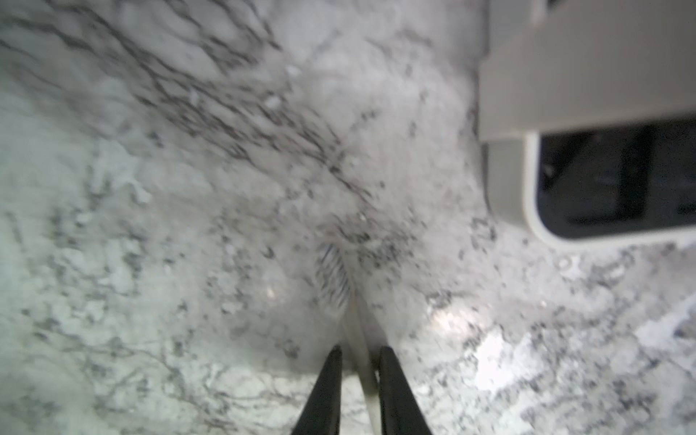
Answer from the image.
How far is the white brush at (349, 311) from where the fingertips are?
2.9 cm
